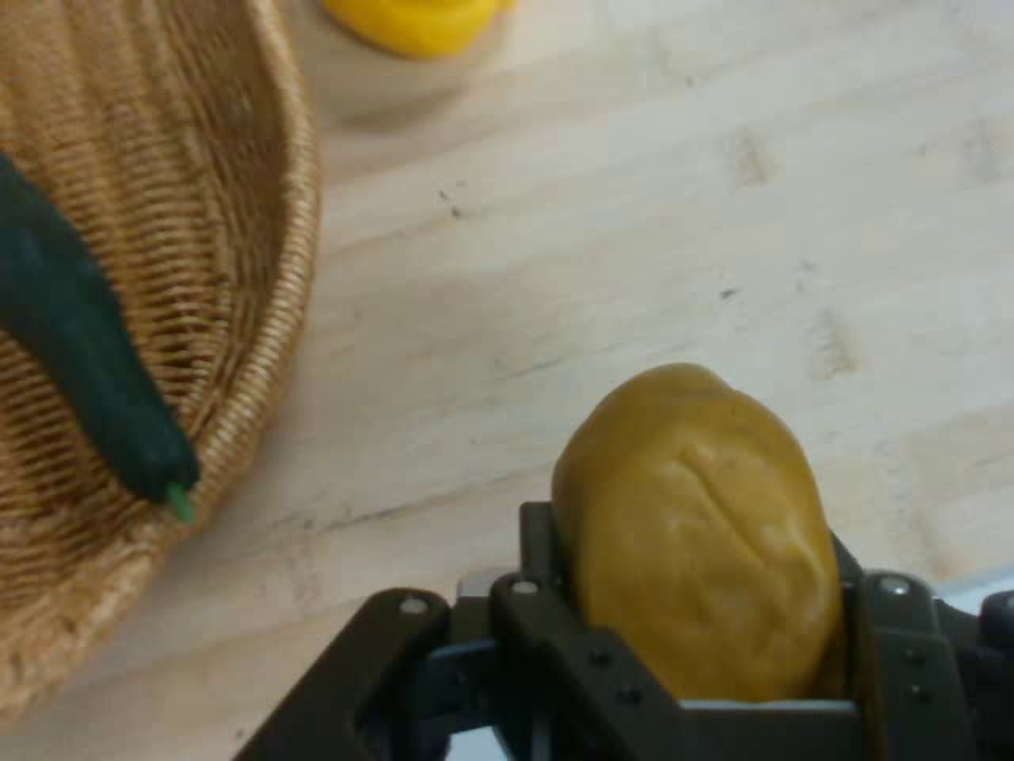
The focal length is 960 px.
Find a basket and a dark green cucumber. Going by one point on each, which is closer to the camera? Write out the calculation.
Basket: pixel (156, 118), depth ≈ 34.7 cm
Dark green cucumber: pixel (57, 300), depth ≈ 27.5 cm
Comparison: 27.5 < 34.7
Closer to the camera: dark green cucumber
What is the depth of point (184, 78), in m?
0.346
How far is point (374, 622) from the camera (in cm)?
12.8
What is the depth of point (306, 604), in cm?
30.5
